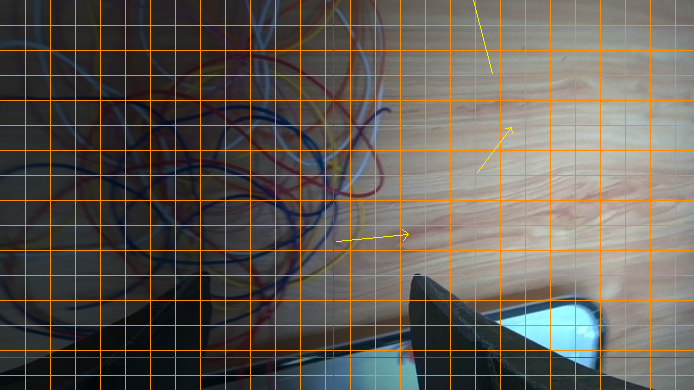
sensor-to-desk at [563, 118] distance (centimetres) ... 34.9
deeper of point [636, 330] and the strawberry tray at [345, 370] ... point [636, 330]
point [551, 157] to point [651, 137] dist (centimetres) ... 9.6
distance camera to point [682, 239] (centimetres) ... 42.8
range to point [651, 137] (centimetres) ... 38.8
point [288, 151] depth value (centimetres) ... 27.1
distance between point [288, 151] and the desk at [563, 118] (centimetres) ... 19.6
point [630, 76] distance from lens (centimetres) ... 36.7
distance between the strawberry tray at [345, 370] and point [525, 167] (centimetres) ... 18.0
